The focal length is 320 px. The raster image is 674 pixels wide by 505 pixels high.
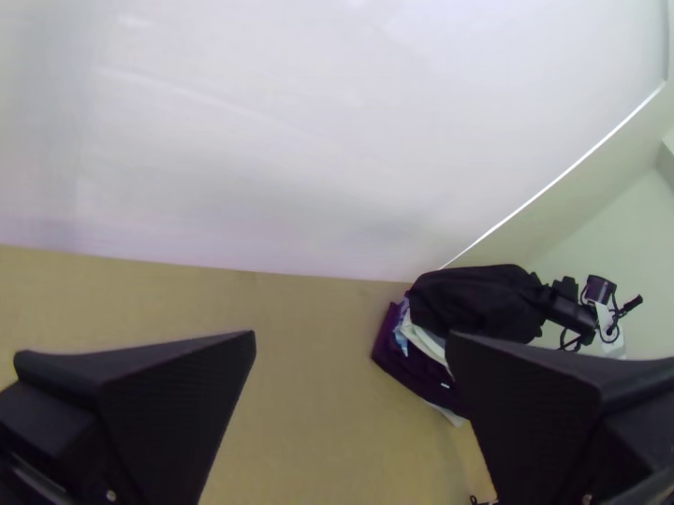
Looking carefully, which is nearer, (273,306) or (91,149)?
(91,149)

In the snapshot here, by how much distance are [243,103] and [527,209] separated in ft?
3.640

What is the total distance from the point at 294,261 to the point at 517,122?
2.274 feet

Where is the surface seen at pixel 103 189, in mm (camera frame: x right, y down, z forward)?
(-416, -114, 457)

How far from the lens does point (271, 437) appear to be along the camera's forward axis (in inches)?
17.03

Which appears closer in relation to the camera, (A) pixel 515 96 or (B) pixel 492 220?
(A) pixel 515 96

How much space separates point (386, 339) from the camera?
2.255 feet

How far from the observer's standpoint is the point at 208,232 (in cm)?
66.1

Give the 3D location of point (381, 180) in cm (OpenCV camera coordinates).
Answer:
(9.9, -16.4, 71.0)

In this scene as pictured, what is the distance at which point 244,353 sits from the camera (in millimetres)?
97

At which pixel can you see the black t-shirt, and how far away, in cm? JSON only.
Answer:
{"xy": [479, 304], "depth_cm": 58.6}

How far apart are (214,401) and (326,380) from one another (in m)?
0.525

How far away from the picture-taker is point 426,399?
0.675 m

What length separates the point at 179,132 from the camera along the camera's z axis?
0.441 meters

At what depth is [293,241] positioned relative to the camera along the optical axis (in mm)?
797

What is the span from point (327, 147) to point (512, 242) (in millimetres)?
1141

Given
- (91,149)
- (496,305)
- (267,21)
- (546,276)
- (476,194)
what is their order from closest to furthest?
(267,21), (91,149), (496,305), (476,194), (546,276)

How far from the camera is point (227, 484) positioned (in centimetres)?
34.3
